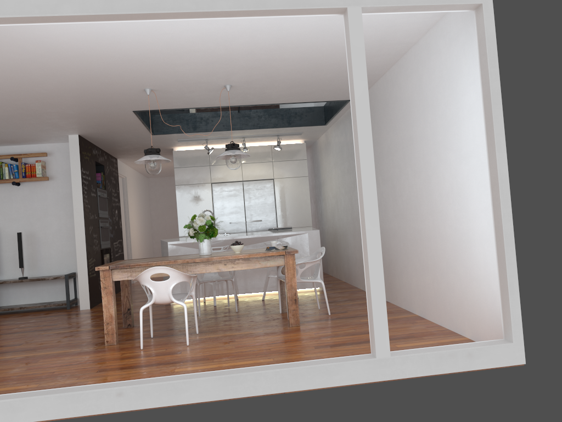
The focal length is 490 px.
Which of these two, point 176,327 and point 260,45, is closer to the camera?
point 260,45

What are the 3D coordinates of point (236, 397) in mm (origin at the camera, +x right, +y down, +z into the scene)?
(-262, 1093, 2855)

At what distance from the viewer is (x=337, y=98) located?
6101 mm

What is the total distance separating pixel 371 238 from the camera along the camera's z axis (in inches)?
113

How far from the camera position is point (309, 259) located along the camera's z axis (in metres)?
5.48

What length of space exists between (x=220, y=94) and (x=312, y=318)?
2663 mm

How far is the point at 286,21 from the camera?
3.66 metres

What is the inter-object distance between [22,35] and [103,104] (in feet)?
6.59

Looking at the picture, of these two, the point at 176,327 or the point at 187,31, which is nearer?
the point at 187,31

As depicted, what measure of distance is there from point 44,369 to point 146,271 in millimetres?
1084

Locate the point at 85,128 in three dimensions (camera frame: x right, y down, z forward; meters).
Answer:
(-2.68, -1.13, 6.67)

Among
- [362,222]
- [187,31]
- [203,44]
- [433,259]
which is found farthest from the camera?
[433,259]

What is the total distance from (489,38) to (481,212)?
117 centimetres

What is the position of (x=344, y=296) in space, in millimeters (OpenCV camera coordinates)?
(827, 1103, 6292)

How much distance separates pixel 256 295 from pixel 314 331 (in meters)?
2.61

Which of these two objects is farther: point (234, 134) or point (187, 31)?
point (234, 134)

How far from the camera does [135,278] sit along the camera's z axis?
431 cm

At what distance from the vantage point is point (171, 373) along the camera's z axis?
3.46m

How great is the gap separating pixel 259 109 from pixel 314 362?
17.7 feet

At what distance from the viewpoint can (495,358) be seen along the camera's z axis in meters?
3.04

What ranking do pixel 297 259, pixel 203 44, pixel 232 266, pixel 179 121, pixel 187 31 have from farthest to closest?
pixel 179 121 → pixel 297 259 → pixel 232 266 → pixel 203 44 → pixel 187 31

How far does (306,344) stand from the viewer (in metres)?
3.97

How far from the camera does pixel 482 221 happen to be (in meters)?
3.44
